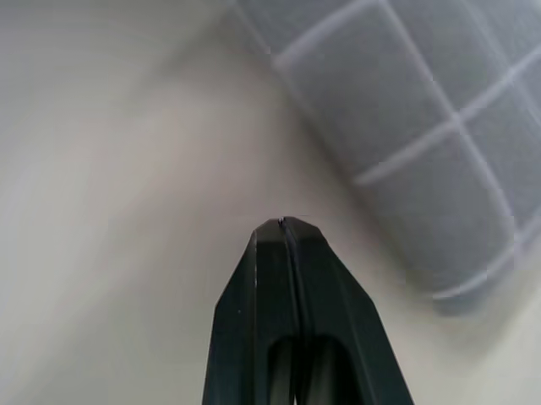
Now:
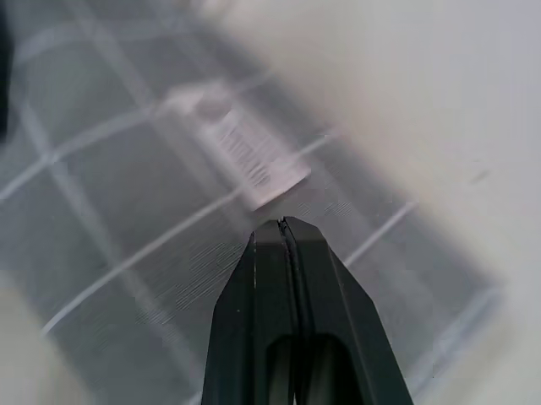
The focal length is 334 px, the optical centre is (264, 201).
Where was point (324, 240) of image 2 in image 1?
on the gripper
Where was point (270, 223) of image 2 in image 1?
on the gripper
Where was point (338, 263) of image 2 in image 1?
on the gripper
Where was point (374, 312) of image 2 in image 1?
on the gripper
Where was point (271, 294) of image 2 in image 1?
on the gripper
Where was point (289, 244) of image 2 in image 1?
on the gripper
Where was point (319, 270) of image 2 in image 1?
on the gripper
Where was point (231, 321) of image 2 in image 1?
on the gripper
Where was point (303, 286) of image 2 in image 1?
on the gripper
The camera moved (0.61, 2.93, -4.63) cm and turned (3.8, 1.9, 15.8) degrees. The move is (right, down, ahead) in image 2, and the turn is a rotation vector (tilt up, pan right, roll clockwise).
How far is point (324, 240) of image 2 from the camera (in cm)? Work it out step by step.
In image 1: it moves with the camera, so can't triangulate
Depth by eye: about 7.8 cm
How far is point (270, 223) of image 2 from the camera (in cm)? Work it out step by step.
In image 1: it moves with the camera, so can't triangulate
Depth by eye: about 8.9 cm
